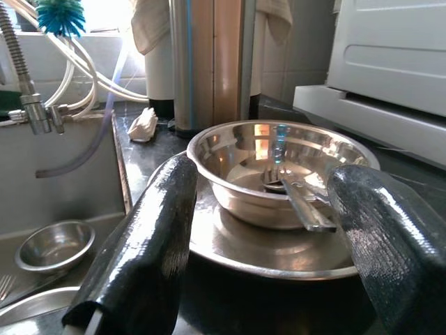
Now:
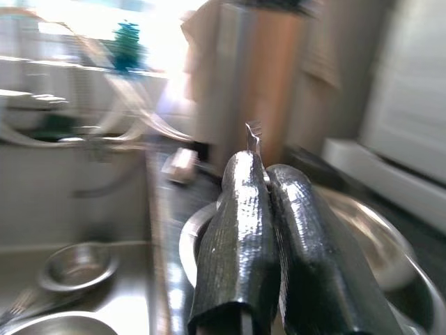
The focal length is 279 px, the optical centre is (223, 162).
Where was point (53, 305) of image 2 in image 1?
[36, 286]
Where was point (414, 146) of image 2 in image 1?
[377, 76]
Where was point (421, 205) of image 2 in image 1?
[387, 132]
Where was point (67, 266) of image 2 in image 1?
[46, 247]
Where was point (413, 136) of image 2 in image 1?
[375, 65]
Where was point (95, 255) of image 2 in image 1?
[73, 232]
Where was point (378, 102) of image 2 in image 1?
[339, 38]
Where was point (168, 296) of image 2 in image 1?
hidden
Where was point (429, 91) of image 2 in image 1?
[386, 16]
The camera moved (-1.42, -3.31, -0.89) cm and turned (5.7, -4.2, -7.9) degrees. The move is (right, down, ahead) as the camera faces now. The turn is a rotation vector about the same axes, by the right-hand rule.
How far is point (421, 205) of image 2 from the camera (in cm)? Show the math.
Match in image 1: (387, 132)
Lens distortion: small
Without the rotation = (387, 132) rotated by (-5.7, 4.2, 7.9) degrees = (416, 184)
Disparity in y = 184 - 205 = -21 px
Pixels from centre = 184 - 162 = 22 px
Depth = (focal length * move down - pixels from centre * move ahead) / disparity = (279 * (-3.31) - 22 * (-0.89)) / (-21) = (-923.49 - (-19.58)) / (-21) = -903.91 / (-21) = 43.0 cm
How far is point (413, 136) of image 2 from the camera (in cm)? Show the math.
Match in image 1: (375, 65)
Lens distortion: small
Without the rotation = (375, 65) rotated by (-5.7, 4.2, 7.9) degrees = (409, 115)
Disparity in y = 115 - 136 = -21 px
Pixels from centre = 115 - 162 = -47 px
Depth = (focal length * move down - pixels from centre * move ahead) / disparity = (279 * (-3.31) - (-47) * (-0.89)) / (-21) = (-923.49 - 41.83) / (-21) = -965.32 / (-21) = 46.0 cm
